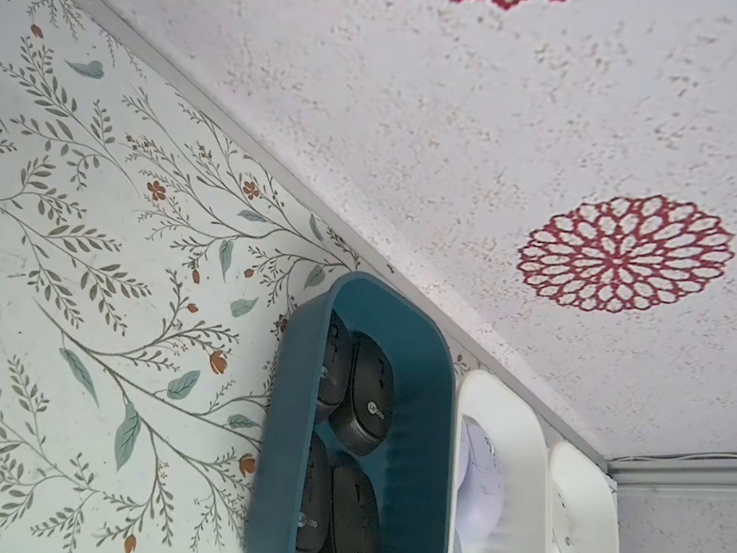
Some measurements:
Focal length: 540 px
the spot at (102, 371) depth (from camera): 0.313 m.
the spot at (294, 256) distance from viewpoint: 0.473 m.
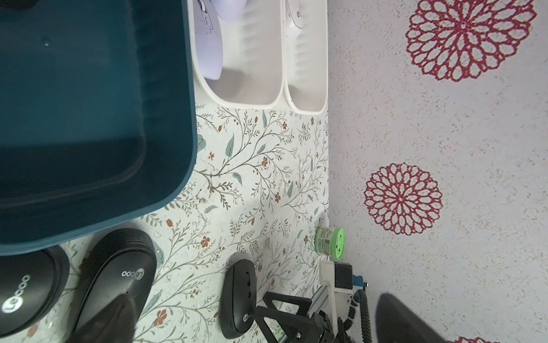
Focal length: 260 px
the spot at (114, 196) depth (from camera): 0.205 m.
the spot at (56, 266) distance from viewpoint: 0.173 m.
